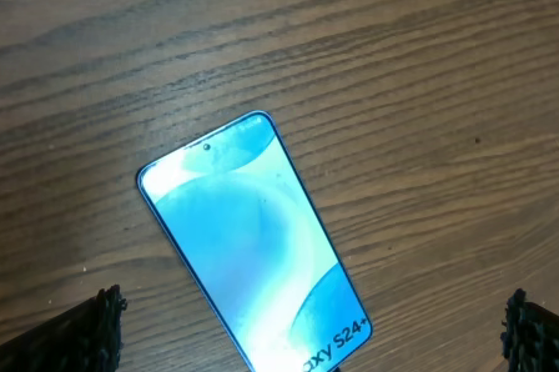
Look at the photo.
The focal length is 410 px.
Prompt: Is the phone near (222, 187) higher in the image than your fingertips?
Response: yes

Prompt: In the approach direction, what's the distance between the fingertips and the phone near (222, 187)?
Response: about 0.114m

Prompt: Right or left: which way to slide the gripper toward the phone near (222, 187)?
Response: left

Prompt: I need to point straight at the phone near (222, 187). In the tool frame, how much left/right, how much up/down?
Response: left by 0.048m, down by 0.026m

